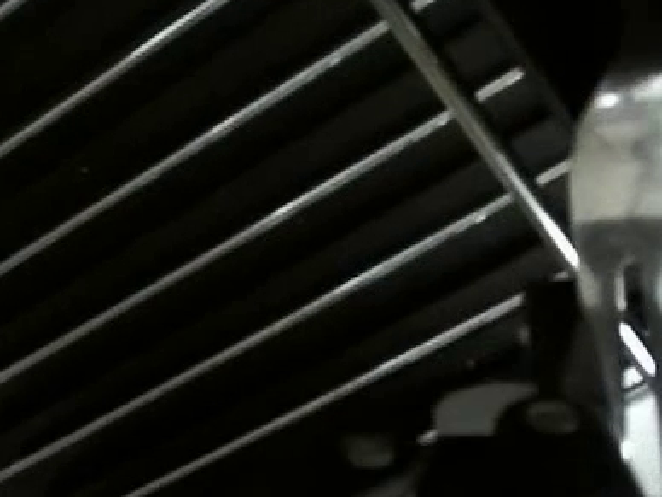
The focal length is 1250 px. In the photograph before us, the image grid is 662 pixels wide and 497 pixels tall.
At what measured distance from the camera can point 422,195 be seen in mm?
303

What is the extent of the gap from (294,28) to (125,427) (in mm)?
131

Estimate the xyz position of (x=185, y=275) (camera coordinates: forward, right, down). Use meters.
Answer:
(0.321, -0.036, 0.007)

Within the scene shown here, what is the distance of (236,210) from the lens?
12.20 inches

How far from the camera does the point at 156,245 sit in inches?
12.55

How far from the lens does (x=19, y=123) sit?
0.307 m

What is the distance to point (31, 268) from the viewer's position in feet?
1.079

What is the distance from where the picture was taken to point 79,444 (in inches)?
14.13

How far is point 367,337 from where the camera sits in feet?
1.066

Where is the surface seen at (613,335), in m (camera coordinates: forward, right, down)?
(0.148, 0.034, 0.010)

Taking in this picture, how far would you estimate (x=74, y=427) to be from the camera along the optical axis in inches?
14.02

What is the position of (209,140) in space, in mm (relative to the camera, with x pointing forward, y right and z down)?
(299, -28, -25)

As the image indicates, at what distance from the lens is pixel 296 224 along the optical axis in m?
0.310
